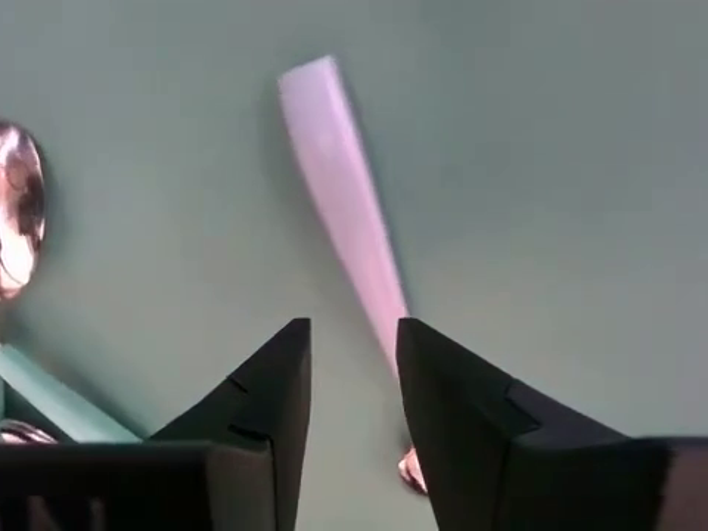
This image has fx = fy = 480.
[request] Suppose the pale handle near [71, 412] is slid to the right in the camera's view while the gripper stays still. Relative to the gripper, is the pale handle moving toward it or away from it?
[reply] Toward it
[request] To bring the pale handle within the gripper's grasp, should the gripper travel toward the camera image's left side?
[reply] Yes
